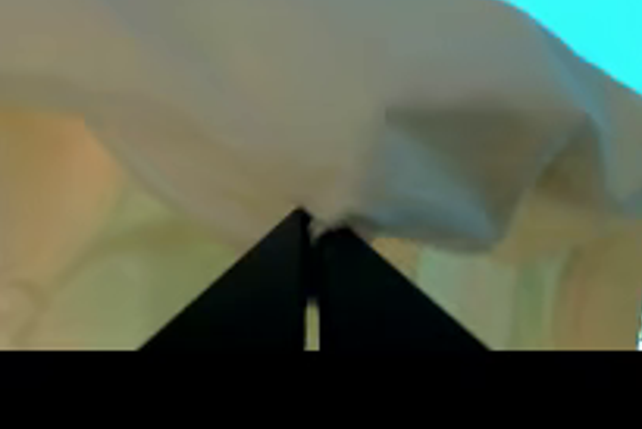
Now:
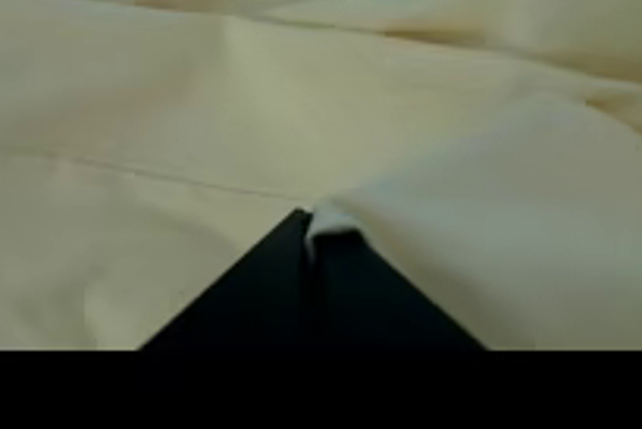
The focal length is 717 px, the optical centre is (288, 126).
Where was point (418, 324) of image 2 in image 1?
on the gripper
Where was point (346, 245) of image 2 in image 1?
on the gripper
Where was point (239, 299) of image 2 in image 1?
on the gripper
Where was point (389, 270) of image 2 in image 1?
on the gripper
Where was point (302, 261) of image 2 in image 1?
on the gripper
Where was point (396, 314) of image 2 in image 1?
on the gripper
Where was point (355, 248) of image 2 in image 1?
on the gripper
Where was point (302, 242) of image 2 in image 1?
on the gripper
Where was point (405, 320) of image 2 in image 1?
on the gripper
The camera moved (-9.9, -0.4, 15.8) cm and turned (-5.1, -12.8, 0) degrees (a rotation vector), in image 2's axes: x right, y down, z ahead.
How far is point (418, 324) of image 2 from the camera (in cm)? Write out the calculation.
Same point in image 1: it moves with the camera, so can't triangulate
Depth by eye ~ 11.0 cm
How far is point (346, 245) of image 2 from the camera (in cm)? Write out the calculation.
Same point in image 1: it moves with the camera, so can't triangulate
Depth by eye ~ 14.2 cm
